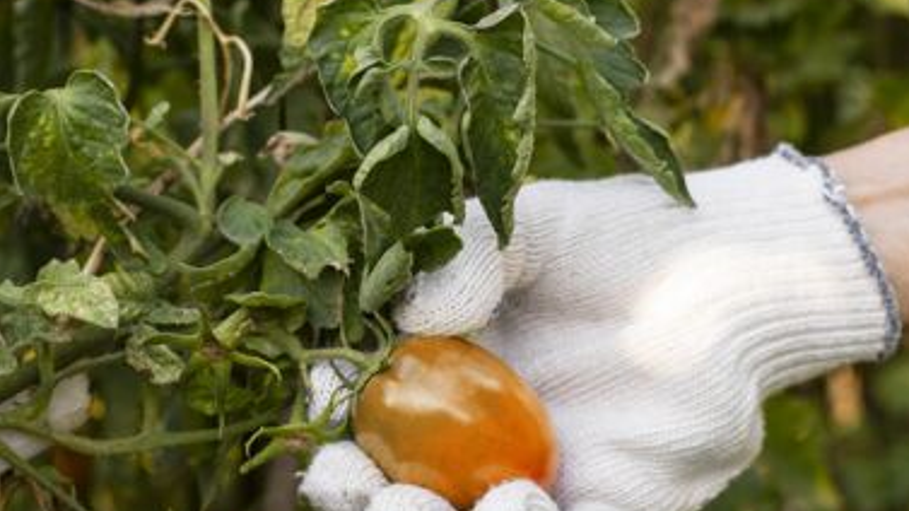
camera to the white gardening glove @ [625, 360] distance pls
36.4 in
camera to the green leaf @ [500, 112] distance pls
30.4 in
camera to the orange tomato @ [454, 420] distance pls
32.8 in
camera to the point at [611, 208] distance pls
36.6 in
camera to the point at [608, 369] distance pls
36.4 in
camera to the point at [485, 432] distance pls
33.0 in
